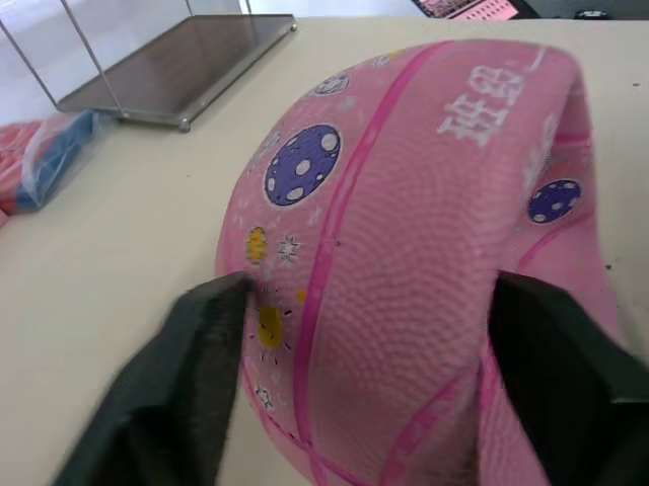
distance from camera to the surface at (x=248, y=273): 4.0 inches.
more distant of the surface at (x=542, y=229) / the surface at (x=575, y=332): The surface at (x=542, y=229).
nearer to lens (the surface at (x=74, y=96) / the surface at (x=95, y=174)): The surface at (x=95, y=174).
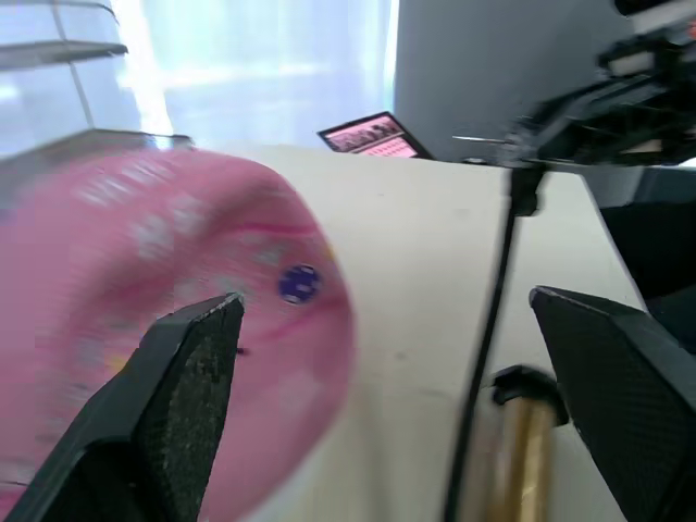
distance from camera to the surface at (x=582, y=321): 3.2 inches.
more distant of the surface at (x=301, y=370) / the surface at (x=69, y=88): The surface at (x=69, y=88).
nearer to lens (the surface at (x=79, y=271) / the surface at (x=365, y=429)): The surface at (x=79, y=271).
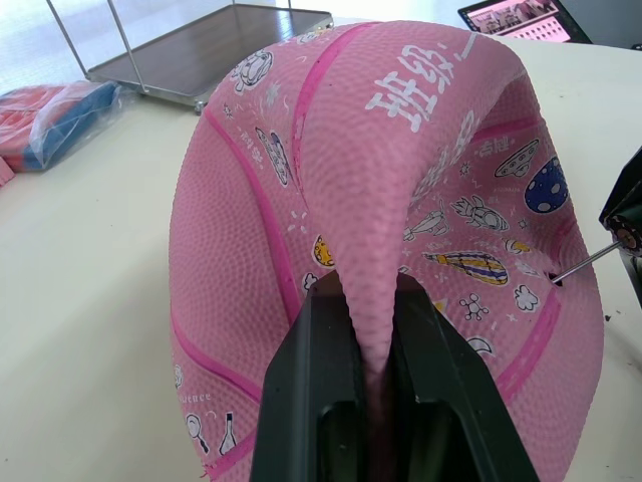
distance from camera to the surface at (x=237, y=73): 4.9 inches.
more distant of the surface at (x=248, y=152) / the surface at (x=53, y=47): The surface at (x=53, y=47).
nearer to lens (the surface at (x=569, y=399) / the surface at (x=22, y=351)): The surface at (x=569, y=399).
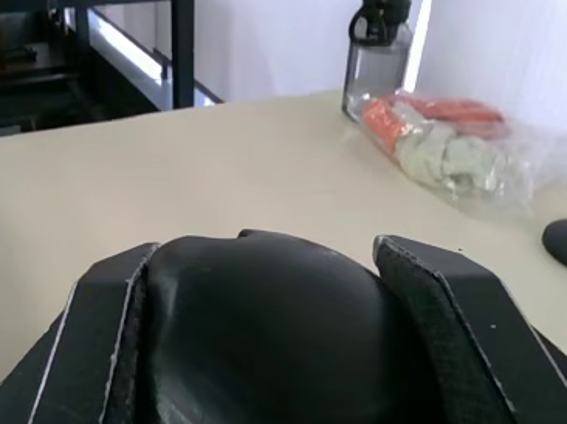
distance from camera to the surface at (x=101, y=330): 2.6 inches.
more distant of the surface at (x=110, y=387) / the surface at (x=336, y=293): The surface at (x=336, y=293).
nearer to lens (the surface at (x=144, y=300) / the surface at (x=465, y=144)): The surface at (x=144, y=300).
